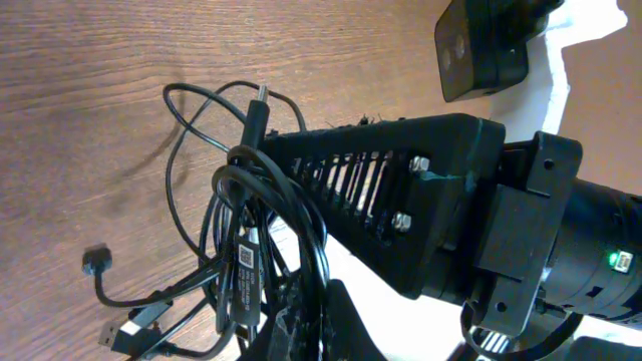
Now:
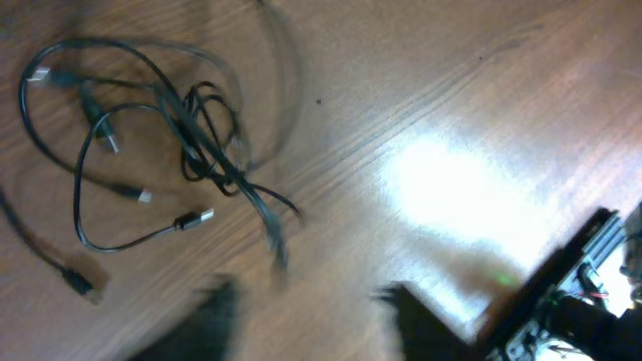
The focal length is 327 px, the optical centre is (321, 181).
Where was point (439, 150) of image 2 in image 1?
hidden
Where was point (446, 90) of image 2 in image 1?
hidden
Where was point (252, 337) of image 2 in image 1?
out of view
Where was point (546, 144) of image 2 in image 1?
hidden
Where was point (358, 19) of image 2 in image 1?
[339, 106]
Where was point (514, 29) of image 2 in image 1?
hidden
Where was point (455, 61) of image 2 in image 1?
hidden
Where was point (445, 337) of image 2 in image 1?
on the gripper
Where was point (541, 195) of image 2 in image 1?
hidden
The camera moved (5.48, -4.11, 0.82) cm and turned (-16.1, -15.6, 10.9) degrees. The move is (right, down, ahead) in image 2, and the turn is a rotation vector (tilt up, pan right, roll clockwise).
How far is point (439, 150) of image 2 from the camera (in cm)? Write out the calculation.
Match in image 1: hidden, so can't triangulate
Depth by eye ≈ 37.7 cm
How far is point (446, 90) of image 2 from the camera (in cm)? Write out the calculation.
Match in image 1: hidden, so can't triangulate
Depth by eye ≈ 37.1 cm
